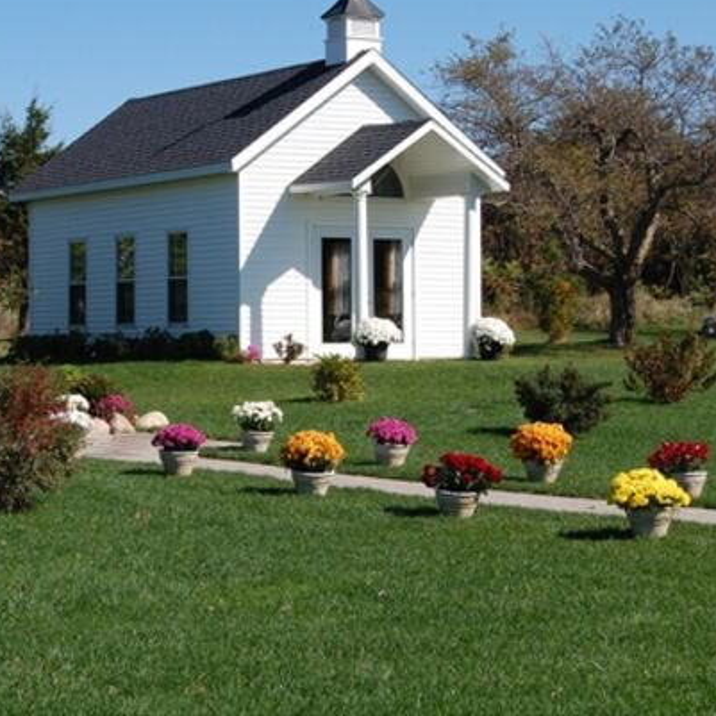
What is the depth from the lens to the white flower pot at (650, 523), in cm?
1364.1
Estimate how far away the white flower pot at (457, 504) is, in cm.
1478.1
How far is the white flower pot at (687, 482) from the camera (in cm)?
1606.2
